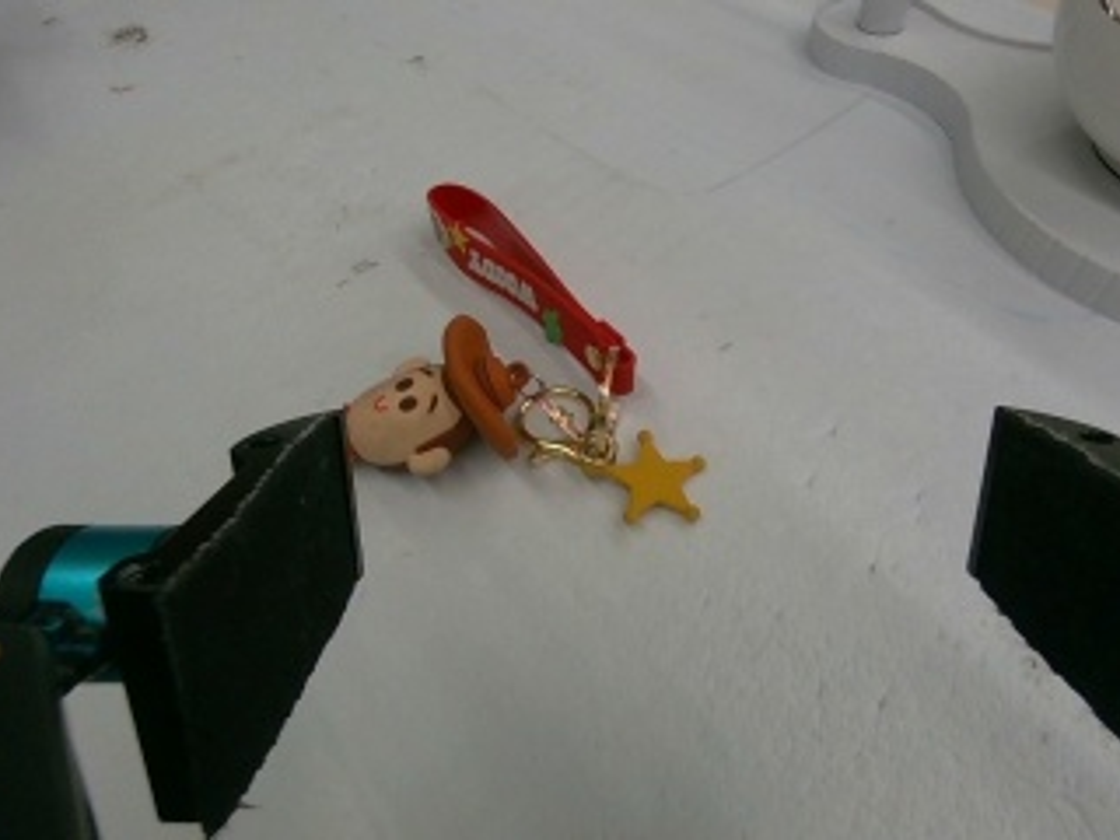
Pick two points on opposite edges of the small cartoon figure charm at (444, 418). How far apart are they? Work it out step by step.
Actual span ≈ 4.4 cm
Edge pixels: (385, 467), (516, 361)
Span in pixels = √((516 - 385)² + (467 - 361)²) = 169 px
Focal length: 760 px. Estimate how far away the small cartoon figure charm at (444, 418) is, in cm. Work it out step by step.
Depth = focal length · actual span / span in pixels = 760 · 4.4 / 169 = 19.8 cm
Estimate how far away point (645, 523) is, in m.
0.20
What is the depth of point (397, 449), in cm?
19.6
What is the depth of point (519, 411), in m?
0.20
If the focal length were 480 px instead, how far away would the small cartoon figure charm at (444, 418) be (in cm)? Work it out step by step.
Depth = focal length · actual span / span in pixels = 480 · 4.4 / 169 = 12.5 cm
